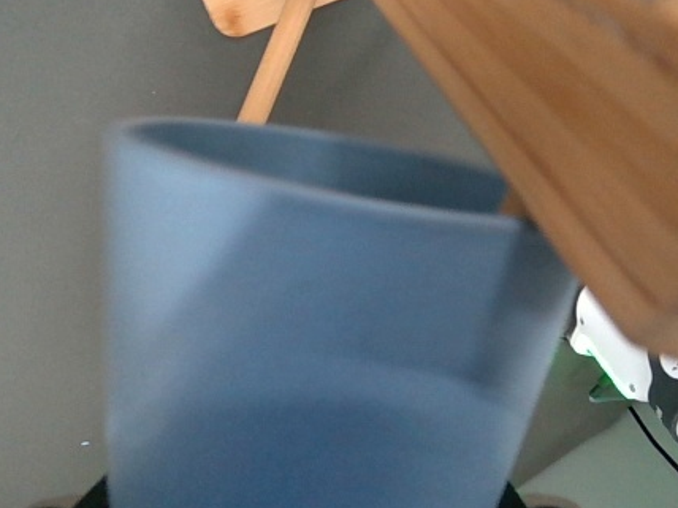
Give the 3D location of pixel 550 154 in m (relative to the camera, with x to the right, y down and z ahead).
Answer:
(0.029, -0.014, 0.083)

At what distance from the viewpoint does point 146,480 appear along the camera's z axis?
10.0cm

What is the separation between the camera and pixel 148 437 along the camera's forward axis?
3.84 inches

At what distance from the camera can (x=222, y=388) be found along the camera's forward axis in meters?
0.088

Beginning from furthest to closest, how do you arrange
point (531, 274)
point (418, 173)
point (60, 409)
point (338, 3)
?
point (60, 409) > point (338, 3) > point (418, 173) > point (531, 274)

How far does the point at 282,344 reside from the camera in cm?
8.4

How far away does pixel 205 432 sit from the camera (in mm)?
91

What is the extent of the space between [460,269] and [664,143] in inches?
1.15

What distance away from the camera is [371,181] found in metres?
0.142

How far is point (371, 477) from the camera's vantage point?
3.58 inches

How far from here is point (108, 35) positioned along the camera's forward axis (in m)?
0.354

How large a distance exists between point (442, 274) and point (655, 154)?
0.097 feet

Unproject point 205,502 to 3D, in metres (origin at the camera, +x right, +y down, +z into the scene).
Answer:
(-0.020, 0.038, 0.094)

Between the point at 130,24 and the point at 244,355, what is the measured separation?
323mm

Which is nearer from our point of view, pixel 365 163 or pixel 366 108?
pixel 365 163

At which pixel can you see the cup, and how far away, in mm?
[304, 398], 86 mm

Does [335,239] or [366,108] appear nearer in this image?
[335,239]

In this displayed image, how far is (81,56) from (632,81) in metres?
0.354
